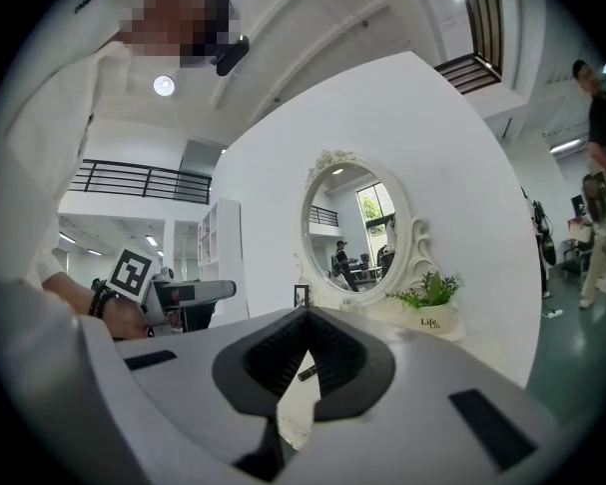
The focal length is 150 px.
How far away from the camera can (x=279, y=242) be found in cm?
100.2

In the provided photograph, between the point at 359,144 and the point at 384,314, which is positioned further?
the point at 359,144

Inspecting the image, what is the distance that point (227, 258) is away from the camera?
142.5 cm

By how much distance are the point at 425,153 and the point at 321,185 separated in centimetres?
50.2

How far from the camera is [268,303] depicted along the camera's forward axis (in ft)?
3.597

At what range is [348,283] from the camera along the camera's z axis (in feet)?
2.100

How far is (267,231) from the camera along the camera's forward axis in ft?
3.690

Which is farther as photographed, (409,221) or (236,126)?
(236,126)

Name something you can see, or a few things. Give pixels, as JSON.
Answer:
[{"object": "tube", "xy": [307, 373]}]

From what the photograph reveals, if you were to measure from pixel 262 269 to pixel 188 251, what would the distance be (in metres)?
3.426

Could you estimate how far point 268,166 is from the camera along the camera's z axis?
1.169m

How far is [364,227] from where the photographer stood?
599 millimetres

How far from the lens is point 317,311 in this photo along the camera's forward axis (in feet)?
0.328

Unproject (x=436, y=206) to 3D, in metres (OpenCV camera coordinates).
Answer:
(0.442, -0.114, 0.384)

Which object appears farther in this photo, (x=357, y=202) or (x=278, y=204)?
(x=278, y=204)

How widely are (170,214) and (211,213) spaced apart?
2150mm

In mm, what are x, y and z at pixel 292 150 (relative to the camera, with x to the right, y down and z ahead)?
(-81, -635, 933)

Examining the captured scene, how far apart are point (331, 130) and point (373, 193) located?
446mm
